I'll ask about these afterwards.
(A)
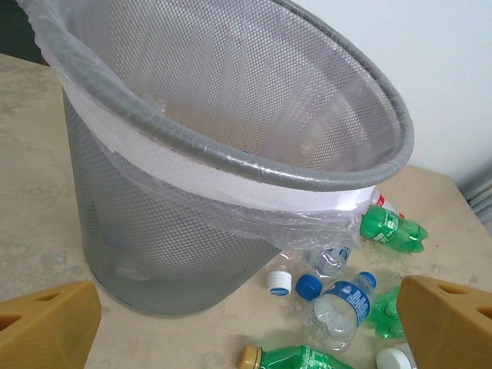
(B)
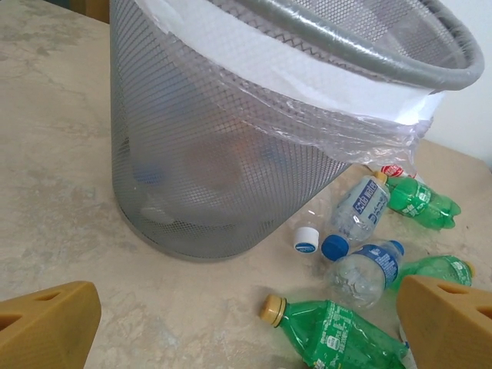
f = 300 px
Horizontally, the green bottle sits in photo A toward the right.
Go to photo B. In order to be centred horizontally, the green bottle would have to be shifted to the left.
